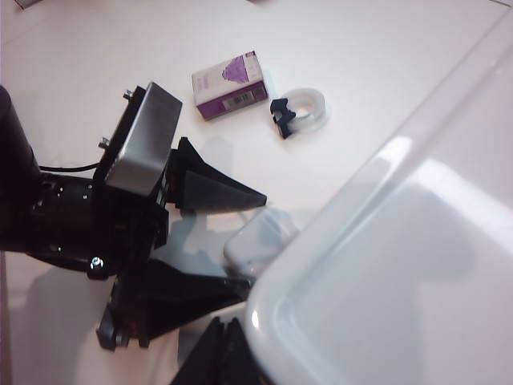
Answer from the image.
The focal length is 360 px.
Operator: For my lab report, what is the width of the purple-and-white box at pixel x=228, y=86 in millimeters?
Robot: around 73 millimetres
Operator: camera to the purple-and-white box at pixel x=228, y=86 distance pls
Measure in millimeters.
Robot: around 371 millimetres
